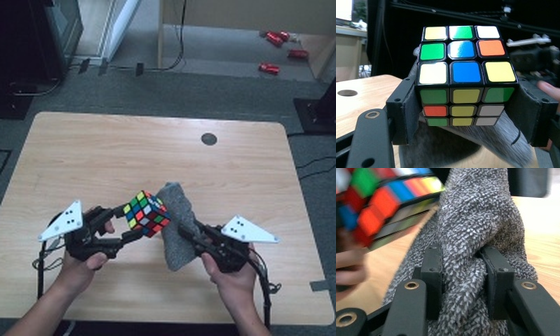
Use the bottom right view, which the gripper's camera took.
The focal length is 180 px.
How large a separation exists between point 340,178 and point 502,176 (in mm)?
103

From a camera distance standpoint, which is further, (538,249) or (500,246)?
(538,249)

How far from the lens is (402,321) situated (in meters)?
0.052

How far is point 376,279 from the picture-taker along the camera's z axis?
364mm

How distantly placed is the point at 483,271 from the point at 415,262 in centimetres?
4.2

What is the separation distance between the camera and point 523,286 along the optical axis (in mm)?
71

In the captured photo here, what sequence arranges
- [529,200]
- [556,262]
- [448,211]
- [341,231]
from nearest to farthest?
[448,211] → [341,231] → [556,262] → [529,200]

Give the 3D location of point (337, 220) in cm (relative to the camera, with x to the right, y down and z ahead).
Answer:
(-8.0, -2.2, 12.4)

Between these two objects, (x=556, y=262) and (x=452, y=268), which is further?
(x=556, y=262)

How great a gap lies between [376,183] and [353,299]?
301 millimetres

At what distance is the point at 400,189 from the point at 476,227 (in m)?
0.052

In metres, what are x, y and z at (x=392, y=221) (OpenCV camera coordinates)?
(-0.035, -0.019, 0.111)

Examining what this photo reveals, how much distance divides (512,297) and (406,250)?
1.261 ft

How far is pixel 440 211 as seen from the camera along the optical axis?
105 mm

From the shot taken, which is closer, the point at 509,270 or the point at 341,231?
the point at 509,270

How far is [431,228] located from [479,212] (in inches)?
1.63

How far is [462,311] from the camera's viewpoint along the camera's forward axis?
73 millimetres

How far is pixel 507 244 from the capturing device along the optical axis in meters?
0.109

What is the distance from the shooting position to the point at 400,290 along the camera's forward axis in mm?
66

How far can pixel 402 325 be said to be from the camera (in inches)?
1.99

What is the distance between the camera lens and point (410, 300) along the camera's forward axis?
61mm

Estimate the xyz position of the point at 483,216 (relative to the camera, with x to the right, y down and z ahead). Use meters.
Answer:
(0.019, -0.018, 0.092)

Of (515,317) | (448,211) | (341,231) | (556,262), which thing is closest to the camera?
(515,317)
